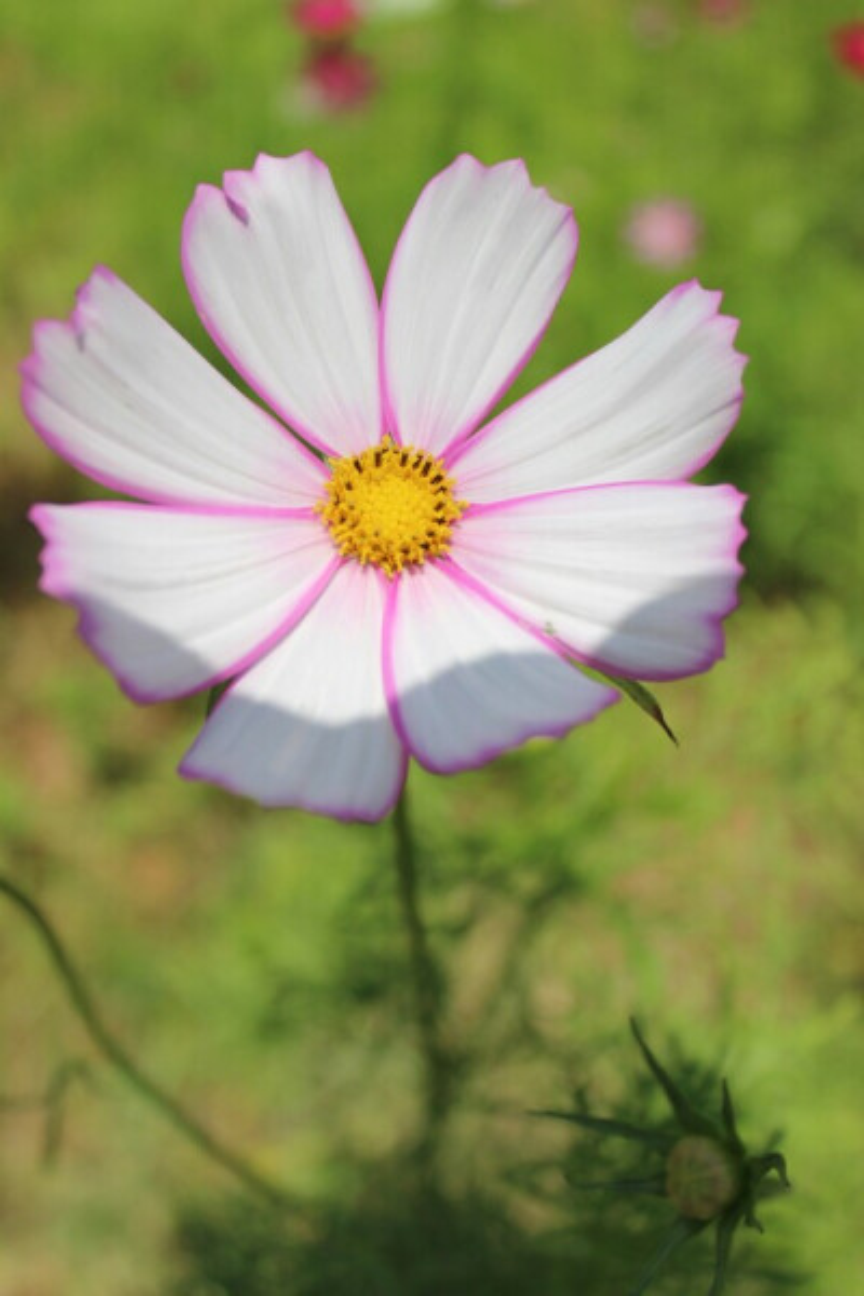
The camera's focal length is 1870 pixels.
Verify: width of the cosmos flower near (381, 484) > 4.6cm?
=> yes
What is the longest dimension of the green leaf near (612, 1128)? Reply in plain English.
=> 1.4cm, roughly.
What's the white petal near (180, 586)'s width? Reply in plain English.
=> Approximately 1.8cm.
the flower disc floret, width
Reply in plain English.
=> Maybe 1.4cm.
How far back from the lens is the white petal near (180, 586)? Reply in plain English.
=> Close to 18.5cm.
